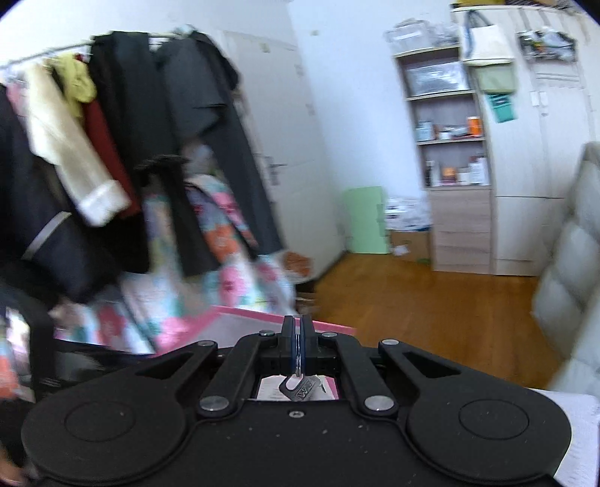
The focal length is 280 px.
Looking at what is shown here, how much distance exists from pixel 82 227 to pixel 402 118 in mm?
2044

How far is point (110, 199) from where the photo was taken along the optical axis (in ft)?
1.786

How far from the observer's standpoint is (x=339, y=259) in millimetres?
2498

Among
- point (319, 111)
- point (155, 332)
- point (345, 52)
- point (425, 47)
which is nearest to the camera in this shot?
point (155, 332)

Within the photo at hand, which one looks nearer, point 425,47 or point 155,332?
point 155,332

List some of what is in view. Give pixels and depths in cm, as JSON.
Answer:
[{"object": "pink box", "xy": [270, 317], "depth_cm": 31.8}]

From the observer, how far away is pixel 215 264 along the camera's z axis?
1022 millimetres

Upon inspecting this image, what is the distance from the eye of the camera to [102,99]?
561mm

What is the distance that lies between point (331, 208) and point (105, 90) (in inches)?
79.17

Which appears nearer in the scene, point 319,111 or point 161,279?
point 161,279

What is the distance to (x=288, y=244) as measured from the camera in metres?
1.944

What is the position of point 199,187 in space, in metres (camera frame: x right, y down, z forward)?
(-0.373, -0.290, 1.028)

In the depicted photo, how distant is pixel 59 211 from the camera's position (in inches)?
18.13

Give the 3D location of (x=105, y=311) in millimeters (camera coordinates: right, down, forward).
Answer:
(-626, 166, 764)

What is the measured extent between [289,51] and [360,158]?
1.111 meters

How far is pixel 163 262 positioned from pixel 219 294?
0.317m

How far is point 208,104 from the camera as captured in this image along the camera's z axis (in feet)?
2.744

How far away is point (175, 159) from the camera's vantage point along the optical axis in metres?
0.887
